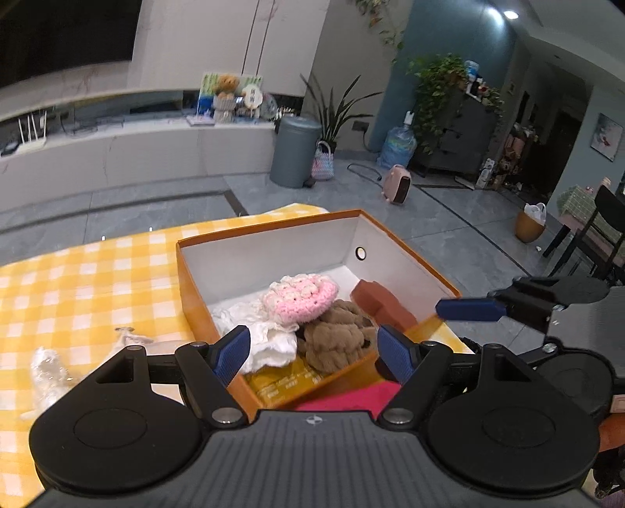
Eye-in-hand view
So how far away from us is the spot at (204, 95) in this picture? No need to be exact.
58 in.
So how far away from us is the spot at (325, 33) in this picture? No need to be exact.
62 in.
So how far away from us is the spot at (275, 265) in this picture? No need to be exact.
16 in.
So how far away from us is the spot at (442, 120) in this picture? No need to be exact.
90 in.
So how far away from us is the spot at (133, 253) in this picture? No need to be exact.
16 in.
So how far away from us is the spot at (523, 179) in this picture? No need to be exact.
165 in.
